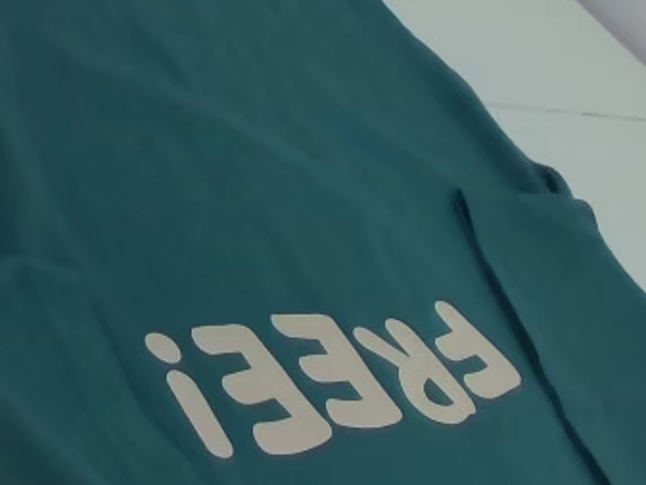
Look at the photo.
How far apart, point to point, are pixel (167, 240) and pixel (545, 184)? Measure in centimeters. 28
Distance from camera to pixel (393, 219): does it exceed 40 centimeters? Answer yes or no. yes
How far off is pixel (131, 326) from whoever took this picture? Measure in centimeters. 37
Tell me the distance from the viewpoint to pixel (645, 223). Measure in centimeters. 70
